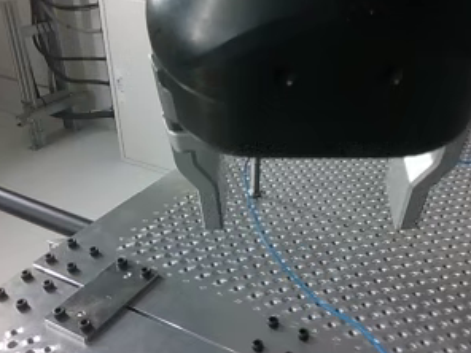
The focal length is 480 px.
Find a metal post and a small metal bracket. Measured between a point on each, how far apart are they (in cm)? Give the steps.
Metal post: at (59, 221), depth ~ 61.2 cm
Small metal bracket: at (80, 318), depth ~ 42.9 cm
Difference across the image ~ 12.5 cm
Depth difference = 61.2 - 42.9 = 18.3 cm
Distance = sqrt(difference across the image**2 + depth difference**2) = sqrt(12.5**2 + 18.3**2) = 22.2 cm
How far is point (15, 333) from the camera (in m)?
0.419
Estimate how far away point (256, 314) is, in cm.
45.1
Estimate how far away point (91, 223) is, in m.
0.561
